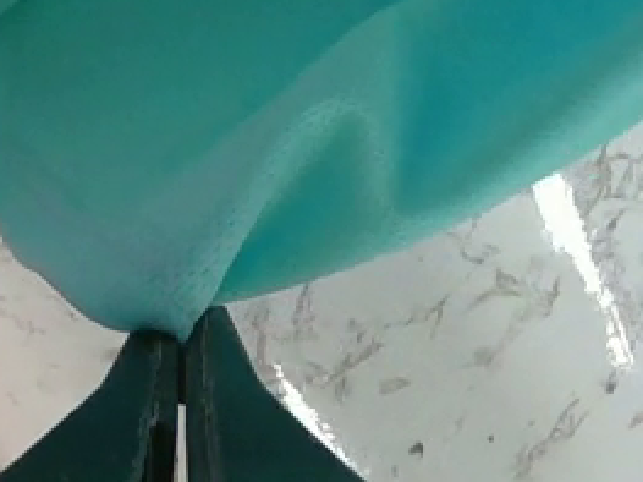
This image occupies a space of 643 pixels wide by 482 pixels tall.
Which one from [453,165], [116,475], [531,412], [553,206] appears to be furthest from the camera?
[531,412]

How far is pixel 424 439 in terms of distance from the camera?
33.5 cm

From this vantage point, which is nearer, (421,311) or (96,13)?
(96,13)

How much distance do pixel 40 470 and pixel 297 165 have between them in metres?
0.11

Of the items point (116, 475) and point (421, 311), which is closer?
point (116, 475)

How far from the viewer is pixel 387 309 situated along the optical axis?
0.973 ft

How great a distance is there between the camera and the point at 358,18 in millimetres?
217

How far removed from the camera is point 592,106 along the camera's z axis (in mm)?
216

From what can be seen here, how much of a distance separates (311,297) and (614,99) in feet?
0.34

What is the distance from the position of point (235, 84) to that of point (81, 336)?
95mm

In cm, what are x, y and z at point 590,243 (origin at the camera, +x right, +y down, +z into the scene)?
(8.1, 0.0, 30.7)

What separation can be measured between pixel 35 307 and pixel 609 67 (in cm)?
15.7

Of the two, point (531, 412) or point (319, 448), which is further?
point (531, 412)

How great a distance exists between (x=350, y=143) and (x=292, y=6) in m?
0.04

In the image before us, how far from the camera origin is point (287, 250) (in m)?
0.18

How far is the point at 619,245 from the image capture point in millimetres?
311

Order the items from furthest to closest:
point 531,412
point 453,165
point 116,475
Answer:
point 531,412
point 453,165
point 116,475

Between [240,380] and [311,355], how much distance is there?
0.19 metres

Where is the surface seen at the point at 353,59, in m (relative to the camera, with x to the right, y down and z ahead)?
(0.006, -0.039, 0.207)

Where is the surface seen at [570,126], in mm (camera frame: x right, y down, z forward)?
(53, -25, 215)

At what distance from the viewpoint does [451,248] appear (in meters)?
0.29

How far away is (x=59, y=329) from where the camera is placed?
26.3 centimetres

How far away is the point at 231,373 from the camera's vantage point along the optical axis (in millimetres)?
111
